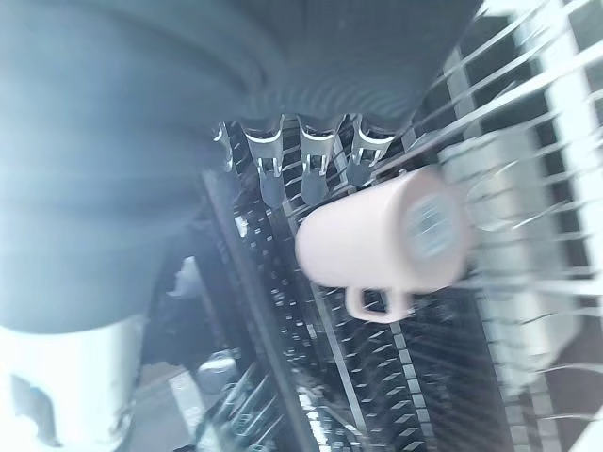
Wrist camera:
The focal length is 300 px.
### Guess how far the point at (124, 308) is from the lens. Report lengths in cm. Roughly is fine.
12cm

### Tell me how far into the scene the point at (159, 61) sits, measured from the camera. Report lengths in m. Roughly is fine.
0.06m

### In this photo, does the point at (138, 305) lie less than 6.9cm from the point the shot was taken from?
no

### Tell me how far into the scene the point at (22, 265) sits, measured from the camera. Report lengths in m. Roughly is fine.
0.09m

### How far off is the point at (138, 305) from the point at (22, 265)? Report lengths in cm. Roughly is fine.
4cm

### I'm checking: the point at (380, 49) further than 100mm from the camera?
no

